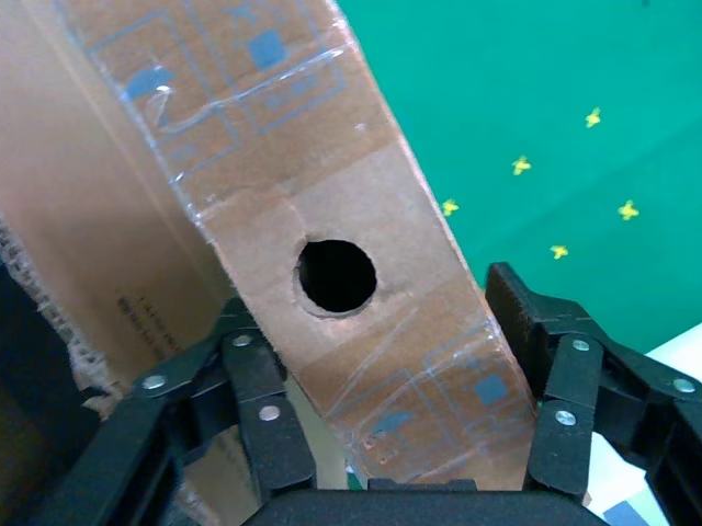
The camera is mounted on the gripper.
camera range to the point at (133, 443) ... 90 millimetres.
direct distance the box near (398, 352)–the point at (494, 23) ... 288 millimetres.
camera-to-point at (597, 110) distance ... 341 millimetres.
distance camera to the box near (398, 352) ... 113 millimetres.
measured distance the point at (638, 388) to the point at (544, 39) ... 295 millimetres.
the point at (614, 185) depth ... 356 millimetres.
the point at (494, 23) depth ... 319 millimetres.
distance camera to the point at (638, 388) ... 104 millimetres.
